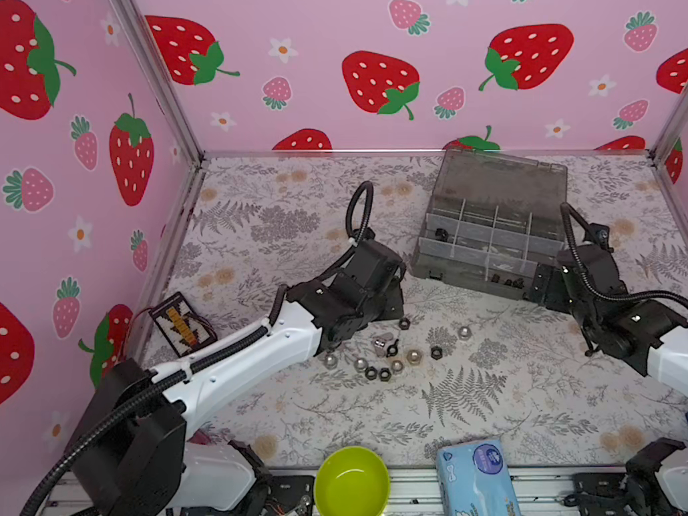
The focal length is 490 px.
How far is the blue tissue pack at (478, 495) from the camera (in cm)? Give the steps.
True span ≈ 10.6 cm
Edge pixels: (443, 504), (513, 486)
Apparent span = sqrt((513 - 443)^2 + (504 - 486)^2) = 72 px
Depth = focal length * true span / apparent span = 490 * 10.6 / 72 = 72.1 cm
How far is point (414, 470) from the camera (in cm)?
78.9
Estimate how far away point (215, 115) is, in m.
1.183
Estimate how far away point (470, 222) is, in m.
1.084
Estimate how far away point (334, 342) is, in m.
0.596
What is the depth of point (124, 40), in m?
0.971
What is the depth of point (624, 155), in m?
1.257
